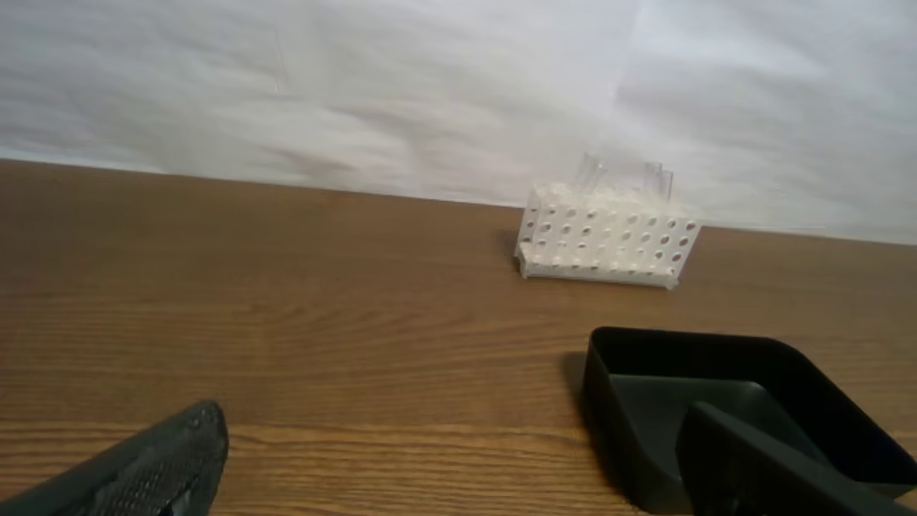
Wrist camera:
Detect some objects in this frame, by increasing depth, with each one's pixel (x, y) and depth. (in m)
- black plastic tray: [639, 386]; 0.371 m
- white test tube rack: [611, 235]; 0.480 m

